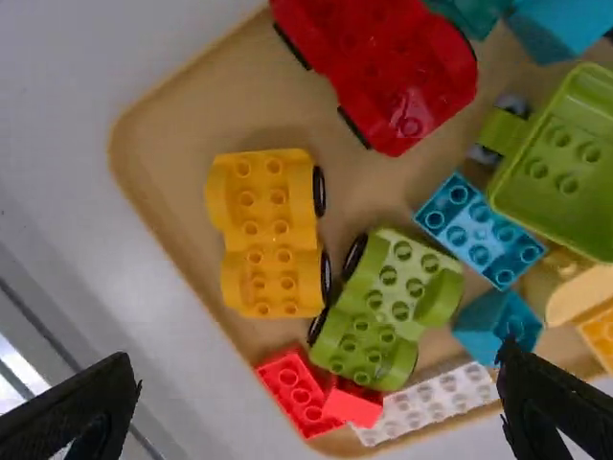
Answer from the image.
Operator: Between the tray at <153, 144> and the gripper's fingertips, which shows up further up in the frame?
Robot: The tray at <153, 144>.
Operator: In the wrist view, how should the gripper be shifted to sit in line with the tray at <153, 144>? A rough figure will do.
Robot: 9 centimetres to the left, 2 centimetres up.
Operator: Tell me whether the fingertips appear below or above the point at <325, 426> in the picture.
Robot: Above.
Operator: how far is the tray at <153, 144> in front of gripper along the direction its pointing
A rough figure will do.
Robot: 15 centimetres.
